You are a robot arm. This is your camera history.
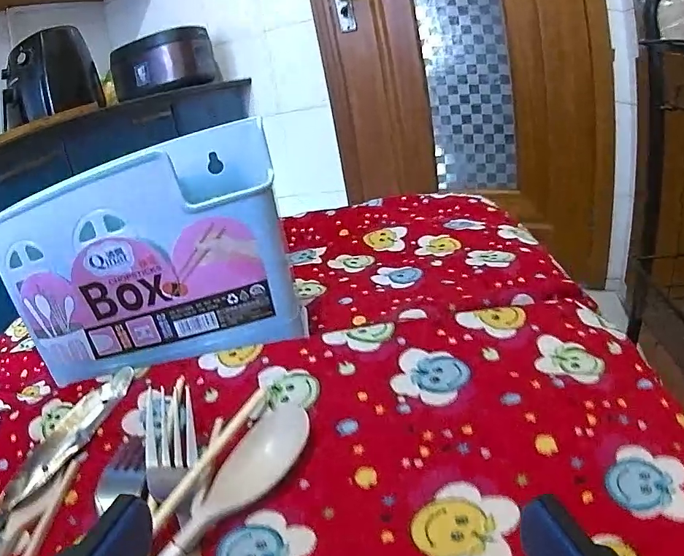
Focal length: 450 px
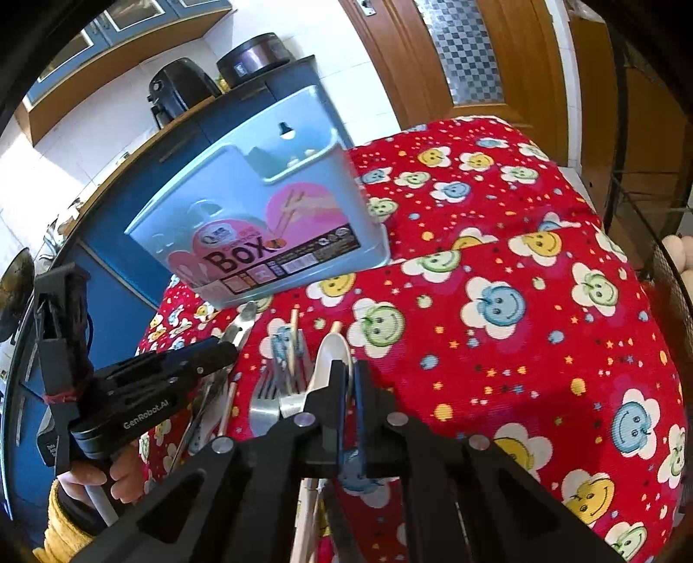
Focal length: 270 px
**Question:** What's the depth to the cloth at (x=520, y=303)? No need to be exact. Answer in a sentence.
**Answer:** The distance from the camera to the cloth at (x=520, y=303) is 13 cm.

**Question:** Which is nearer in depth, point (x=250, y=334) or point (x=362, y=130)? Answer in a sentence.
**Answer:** Depth-wise, of point (x=250, y=334) and point (x=362, y=130), the nearer is point (x=250, y=334).

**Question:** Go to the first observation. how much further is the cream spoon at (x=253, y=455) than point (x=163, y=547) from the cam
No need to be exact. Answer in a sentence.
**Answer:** Relative to the camera, the cream spoon at (x=253, y=455) is deeper than point (x=163, y=547) by 3 cm.

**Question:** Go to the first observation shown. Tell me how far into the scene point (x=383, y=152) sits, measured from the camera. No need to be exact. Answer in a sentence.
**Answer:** The camera's distance to point (x=383, y=152) comes out to 137 cm.

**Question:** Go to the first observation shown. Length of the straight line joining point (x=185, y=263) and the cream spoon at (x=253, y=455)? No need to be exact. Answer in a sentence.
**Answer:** The distance from point (x=185, y=263) to the cream spoon at (x=253, y=455) is 12 cm.

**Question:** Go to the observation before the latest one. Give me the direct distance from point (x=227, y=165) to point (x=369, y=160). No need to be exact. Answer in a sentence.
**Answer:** The Euclidean distance from point (x=227, y=165) to point (x=369, y=160) measures 117 cm.

